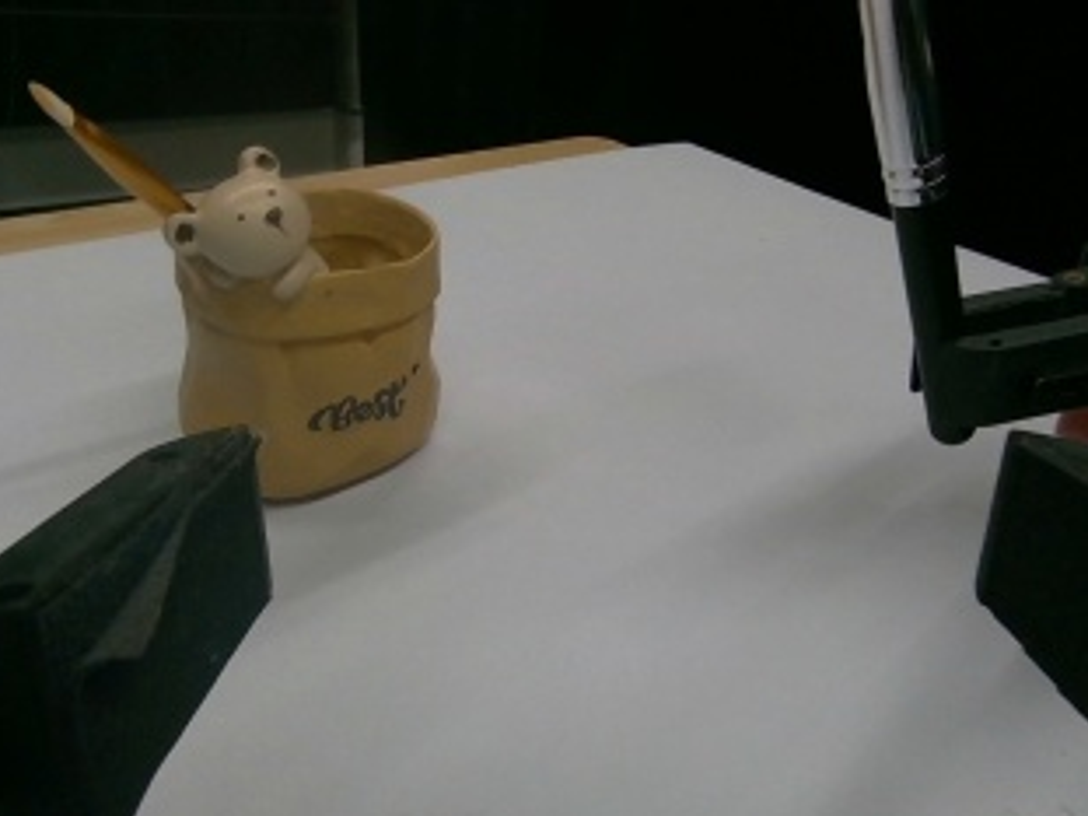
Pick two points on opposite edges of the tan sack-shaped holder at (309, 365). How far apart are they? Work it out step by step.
Real span ≈ 6.9 cm
Opposite edges: (190, 344), (428, 344)
Span in the image = 428 - 190 = 238 px
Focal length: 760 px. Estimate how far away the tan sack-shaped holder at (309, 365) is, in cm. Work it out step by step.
Depth = focal length * real span / span in the image = 760 * 6.9 / 238 = 22.0 cm
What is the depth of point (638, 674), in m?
0.204
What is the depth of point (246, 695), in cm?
18.5
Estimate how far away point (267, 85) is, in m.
1.634
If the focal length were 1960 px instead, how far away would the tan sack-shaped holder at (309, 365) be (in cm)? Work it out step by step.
Depth = focal length * real span / span in the image = 1960 * 6.9 / 238 = 56.8 cm
